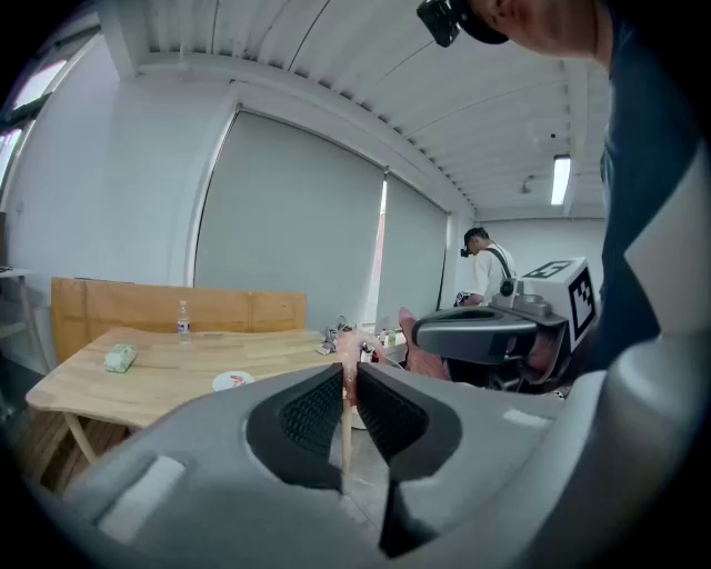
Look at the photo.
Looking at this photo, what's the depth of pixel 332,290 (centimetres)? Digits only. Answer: 172.6
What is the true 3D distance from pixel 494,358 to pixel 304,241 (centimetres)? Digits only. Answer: 157.0
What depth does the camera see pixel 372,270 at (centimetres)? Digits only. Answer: 202.7
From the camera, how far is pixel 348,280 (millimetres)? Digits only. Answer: 1834
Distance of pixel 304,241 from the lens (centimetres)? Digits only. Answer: 150.0
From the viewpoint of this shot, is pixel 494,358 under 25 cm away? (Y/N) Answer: Y.
